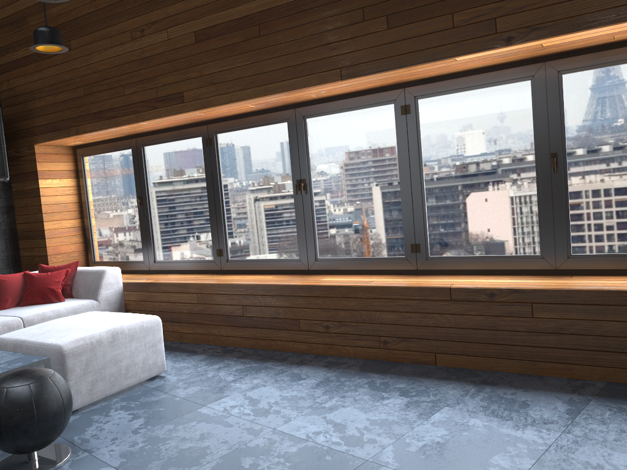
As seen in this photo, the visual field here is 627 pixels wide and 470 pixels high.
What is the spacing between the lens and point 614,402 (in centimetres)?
279

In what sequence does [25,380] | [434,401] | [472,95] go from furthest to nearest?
[472,95] → [434,401] → [25,380]

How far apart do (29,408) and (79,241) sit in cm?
384

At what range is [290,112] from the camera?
4.50 metres

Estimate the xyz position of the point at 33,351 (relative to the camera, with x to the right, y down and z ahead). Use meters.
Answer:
(-1.71, 0.72, 3.33)

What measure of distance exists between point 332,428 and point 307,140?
8.03ft

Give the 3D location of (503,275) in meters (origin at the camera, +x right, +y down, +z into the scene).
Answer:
(1.31, 0.29, 3.73)

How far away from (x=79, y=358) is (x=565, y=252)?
3.13 m

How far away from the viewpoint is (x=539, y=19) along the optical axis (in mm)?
3057

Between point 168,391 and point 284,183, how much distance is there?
1.95m

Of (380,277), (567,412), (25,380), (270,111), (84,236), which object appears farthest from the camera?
(84,236)

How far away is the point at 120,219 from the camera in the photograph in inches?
226

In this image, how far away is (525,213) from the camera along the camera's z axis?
3.65 m

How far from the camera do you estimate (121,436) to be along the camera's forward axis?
2888 mm

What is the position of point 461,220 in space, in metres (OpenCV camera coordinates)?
(1.06, -0.10, 3.88)

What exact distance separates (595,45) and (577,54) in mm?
106

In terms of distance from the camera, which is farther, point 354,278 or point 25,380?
point 354,278

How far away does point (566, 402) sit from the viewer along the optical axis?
284 centimetres

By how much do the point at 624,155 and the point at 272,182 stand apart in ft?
8.67

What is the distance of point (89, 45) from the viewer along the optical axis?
5.02m

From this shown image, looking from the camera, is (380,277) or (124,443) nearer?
(124,443)

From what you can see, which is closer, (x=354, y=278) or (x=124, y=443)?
(x=124, y=443)

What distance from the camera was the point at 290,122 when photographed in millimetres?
4507
